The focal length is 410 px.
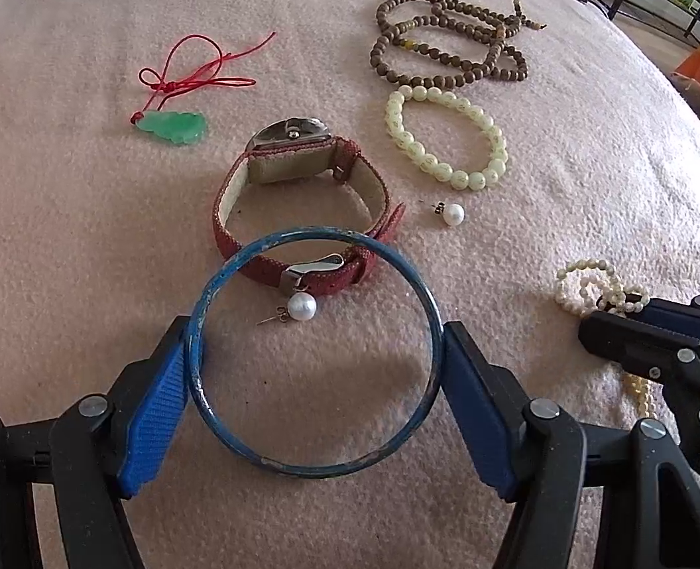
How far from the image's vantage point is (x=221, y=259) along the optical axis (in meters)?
0.129

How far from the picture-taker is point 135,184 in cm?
13.4

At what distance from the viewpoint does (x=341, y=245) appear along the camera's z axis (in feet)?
0.457

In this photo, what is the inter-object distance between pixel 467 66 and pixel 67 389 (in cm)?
24.0

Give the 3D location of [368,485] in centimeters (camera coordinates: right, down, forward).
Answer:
(0.6, 5.9, 10.9)

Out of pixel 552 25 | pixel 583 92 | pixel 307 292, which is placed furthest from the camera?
pixel 552 25

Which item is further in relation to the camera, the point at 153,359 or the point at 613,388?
the point at 613,388

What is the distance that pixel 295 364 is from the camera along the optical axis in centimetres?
12.0

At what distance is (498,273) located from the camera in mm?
148

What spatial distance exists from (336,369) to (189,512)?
6.2 centimetres

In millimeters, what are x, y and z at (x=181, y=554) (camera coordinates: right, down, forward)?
(-44, 79, 90)

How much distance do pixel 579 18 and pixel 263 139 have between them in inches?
15.31

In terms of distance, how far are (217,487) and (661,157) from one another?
319 mm

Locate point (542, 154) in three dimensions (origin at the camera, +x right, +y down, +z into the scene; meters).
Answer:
(0.099, -0.062, 0.184)

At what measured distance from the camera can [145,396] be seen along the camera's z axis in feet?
0.259

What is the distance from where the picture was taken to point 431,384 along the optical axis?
0.368ft

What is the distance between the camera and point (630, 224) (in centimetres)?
17.9

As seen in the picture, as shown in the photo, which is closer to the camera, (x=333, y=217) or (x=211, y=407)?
(x=211, y=407)

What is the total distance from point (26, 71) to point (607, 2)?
2098mm

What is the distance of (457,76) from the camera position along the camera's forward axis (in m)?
0.189

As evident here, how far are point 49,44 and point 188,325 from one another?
20.5cm

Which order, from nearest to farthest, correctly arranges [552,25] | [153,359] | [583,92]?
1. [153,359]
2. [583,92]
3. [552,25]
